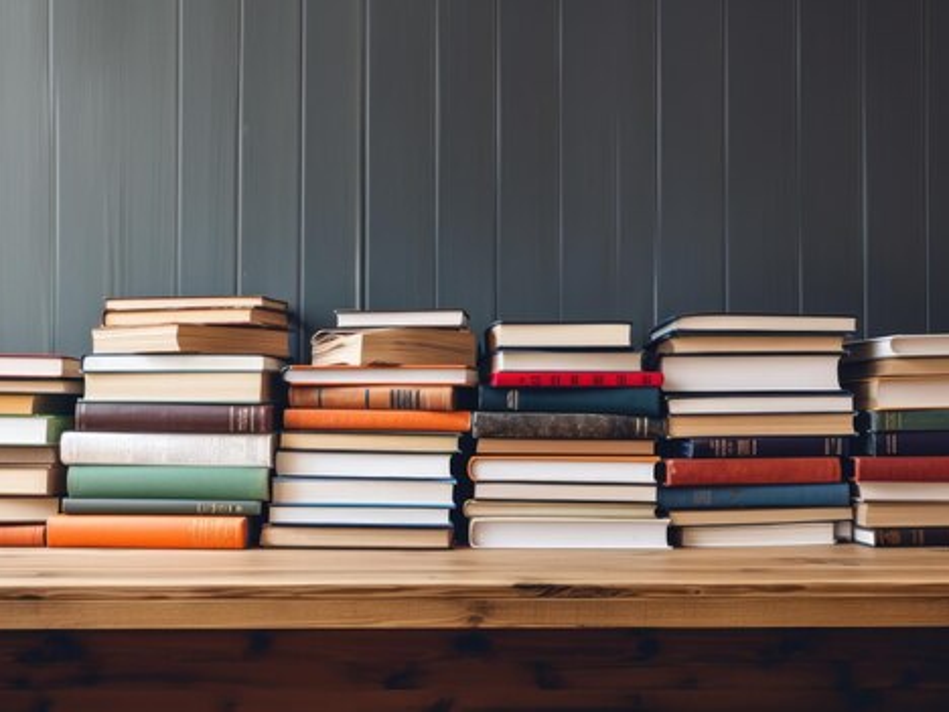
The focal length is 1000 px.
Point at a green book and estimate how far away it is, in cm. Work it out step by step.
Location: (167, 481)
Edge pixels: (67, 481), (268, 483)
Size in pixels = √((268 − 67)² + (483 − 481)²) = 201 px
Physical size ≈ 22.3 cm
Distance = focal length × physical size / size in pixels = 1000 × 22.3 / 201 = 110.9 cm
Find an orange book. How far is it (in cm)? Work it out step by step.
Location: (149, 532)
Edge pixels: (49, 530), (246, 534)
Size in pixels = √((246 − 49)² + (534 − 530)²) = 197 px
Physical size ≈ 21.6 cm
Distance = focal length × physical size / size in pixels = 1000 × 21.6 / 197 = 109.6 cm
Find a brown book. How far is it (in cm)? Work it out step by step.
Location: (175, 418)
Edge pixels: (76, 416), (276, 418)
Size in pixels = √((276 − 76)² + (418 − 416)²) = 200 px
Physical size ≈ 22.5 cm
Distance = focal length × physical size / size in pixels = 1000 × 22.5 / 200 = 112.5 cm
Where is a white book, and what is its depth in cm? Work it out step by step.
Location: (167, 449)
Edge pixels: (61, 447), (272, 451)
Size in pixels = √((272 − 61)² + (451 − 447)²) = 211 px
Physical size ≈ 23.5 cm
Distance = focal length × physical size / size in pixels = 1000 × 23.5 / 211 = 111.4 cm
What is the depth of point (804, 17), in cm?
133.8
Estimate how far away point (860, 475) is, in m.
1.113
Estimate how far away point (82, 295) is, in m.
1.319
